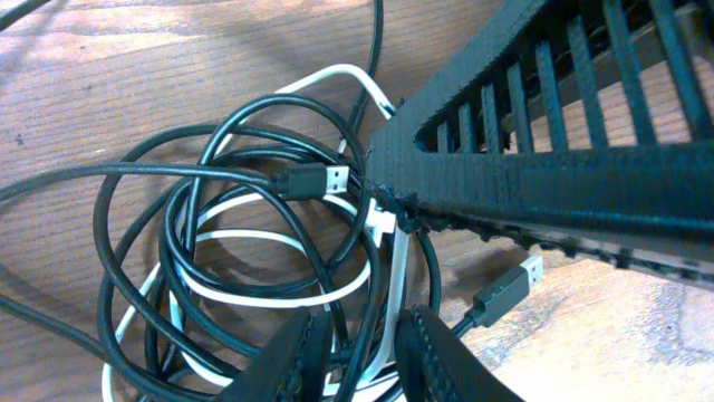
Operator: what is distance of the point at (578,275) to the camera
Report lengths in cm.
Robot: around 16.9 centimetres
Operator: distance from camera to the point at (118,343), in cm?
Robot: around 13.8 centimetres
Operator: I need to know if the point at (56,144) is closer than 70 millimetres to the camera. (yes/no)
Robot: no
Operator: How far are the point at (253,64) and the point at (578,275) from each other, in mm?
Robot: around 192 millimetres
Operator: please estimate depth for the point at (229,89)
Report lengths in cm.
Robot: around 18.4 centimetres
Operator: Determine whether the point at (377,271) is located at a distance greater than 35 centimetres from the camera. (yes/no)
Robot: no
